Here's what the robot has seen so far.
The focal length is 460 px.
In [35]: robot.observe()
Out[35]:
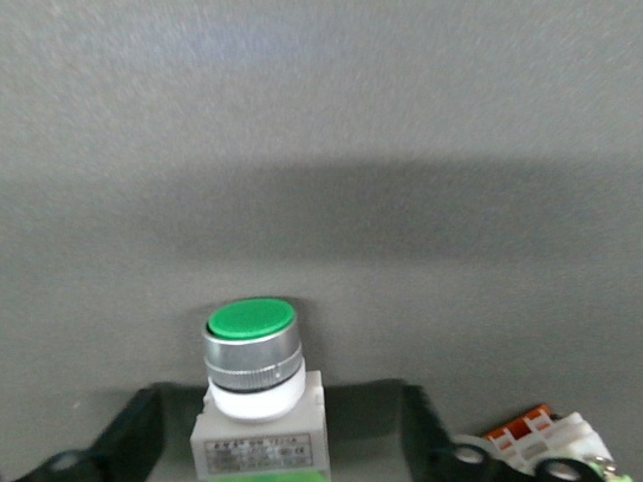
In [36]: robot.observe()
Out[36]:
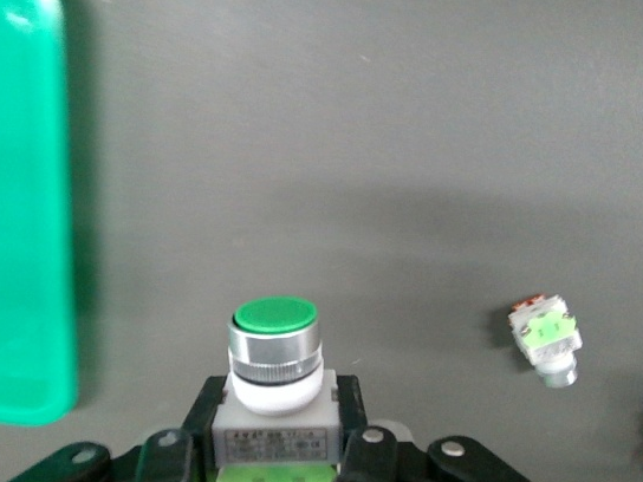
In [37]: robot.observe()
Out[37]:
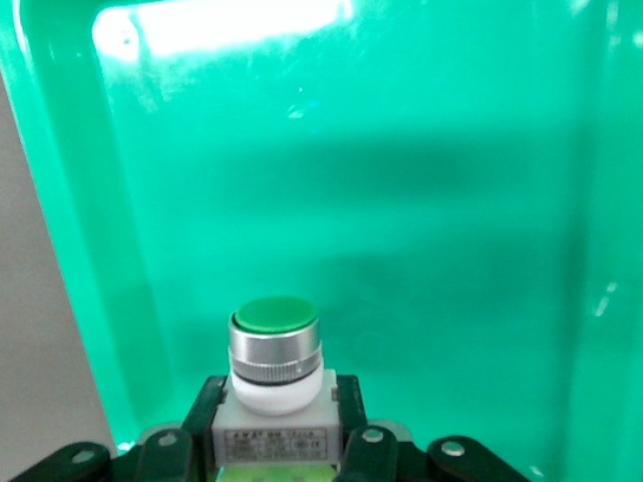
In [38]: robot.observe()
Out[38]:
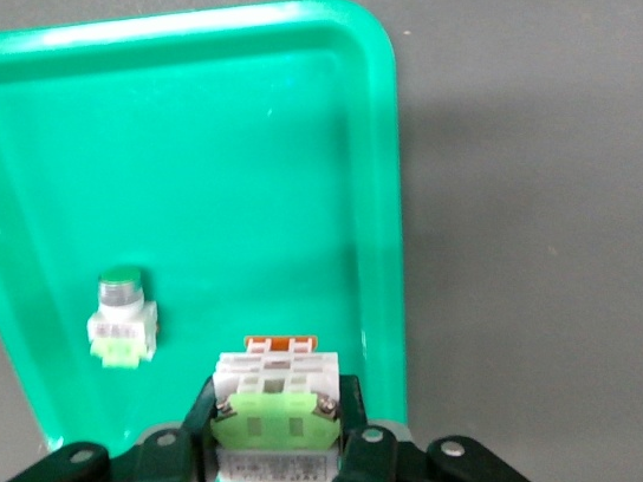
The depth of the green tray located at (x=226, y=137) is 11.1 inches.
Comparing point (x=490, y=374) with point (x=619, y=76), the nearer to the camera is point (x=619, y=76).
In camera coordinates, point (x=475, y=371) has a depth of 13.9 inches.
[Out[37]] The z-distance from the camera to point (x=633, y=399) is 8.5 inches.
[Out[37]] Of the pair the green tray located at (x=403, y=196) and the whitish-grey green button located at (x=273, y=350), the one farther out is the green tray.
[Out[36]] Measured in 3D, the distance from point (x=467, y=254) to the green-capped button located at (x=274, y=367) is 9.5 inches.
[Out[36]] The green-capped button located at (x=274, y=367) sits 5.0 inches from the camera.
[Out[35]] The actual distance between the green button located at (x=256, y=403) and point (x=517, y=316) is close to 3.4 inches.
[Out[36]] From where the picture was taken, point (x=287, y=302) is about 5.8 inches away.
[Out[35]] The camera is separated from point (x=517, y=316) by 5.7 inches.
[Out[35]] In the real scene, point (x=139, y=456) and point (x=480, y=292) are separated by 4.5 inches, point to point.
